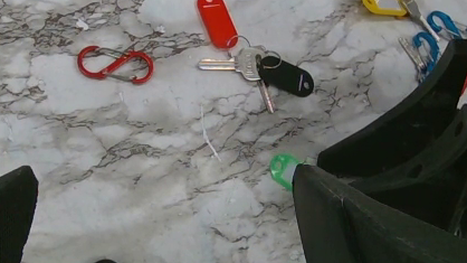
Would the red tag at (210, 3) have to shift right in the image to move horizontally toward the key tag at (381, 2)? yes
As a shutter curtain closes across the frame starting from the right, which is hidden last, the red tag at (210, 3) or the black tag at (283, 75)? the red tag
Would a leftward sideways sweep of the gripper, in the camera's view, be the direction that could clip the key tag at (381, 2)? no
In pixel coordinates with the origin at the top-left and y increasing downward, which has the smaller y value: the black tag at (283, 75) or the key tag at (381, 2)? the key tag
